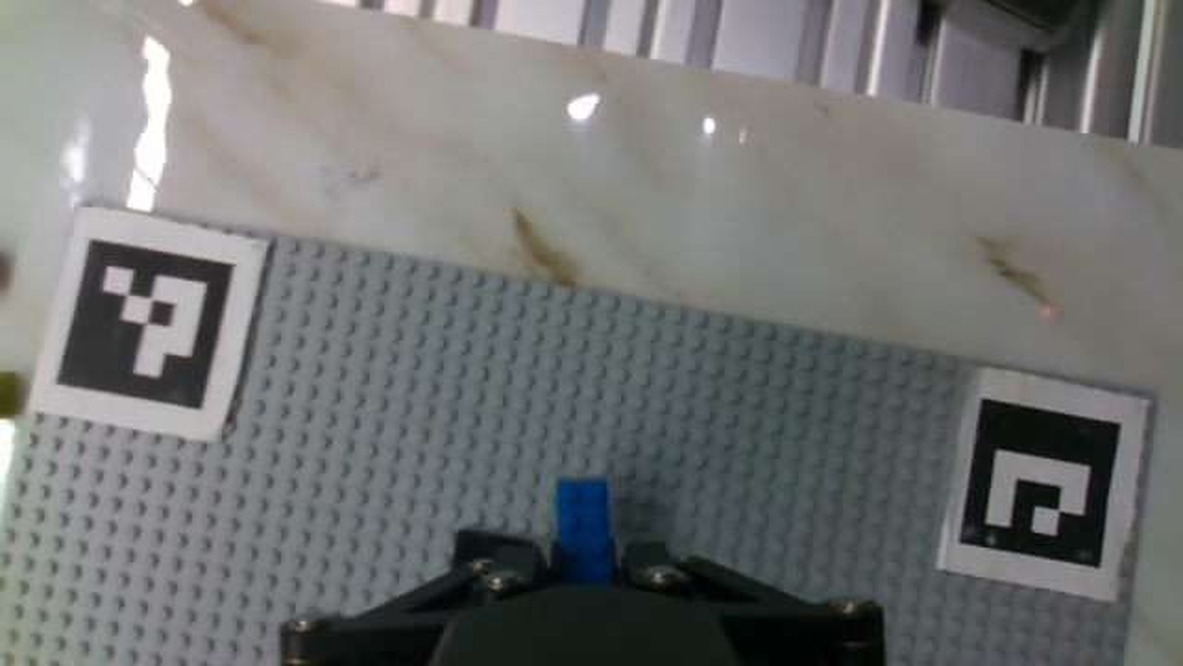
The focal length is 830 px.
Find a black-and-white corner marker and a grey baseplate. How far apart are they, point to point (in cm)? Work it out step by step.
Black-and-white corner marker: at (158, 289), depth ≈ 28.6 cm
Grey baseplate: at (450, 385), depth ≈ 28.8 cm
Difference in the image plane ≈ 10.4 cm
Depth difference = 28.8 - 28.6 = 0.2 cm
Total distance = sqrt(difference in the image plane^2 + depth difference^2) = sqrt(10.4^2 + 0.2^2) = 10.4 cm
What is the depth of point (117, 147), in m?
0.29
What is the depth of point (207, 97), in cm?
29.5
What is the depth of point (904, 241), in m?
0.30
